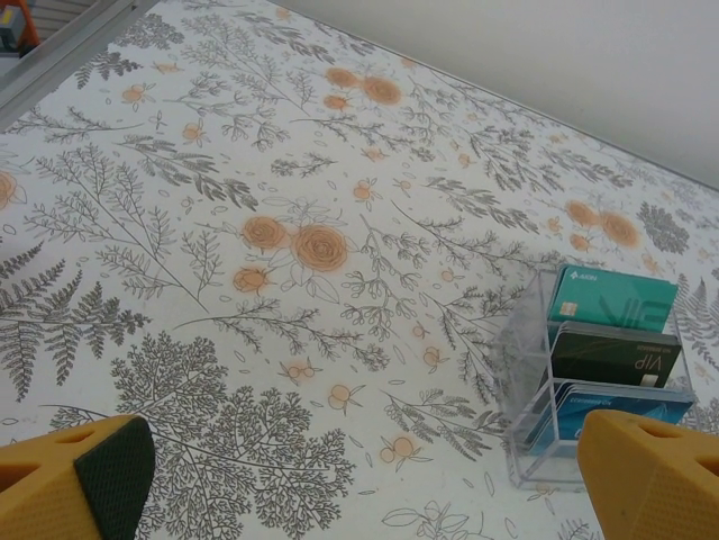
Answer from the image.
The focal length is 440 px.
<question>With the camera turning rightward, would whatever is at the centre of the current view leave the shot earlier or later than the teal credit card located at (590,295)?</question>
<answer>earlier</answer>
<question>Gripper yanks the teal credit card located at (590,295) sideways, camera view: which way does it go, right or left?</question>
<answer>left</answer>
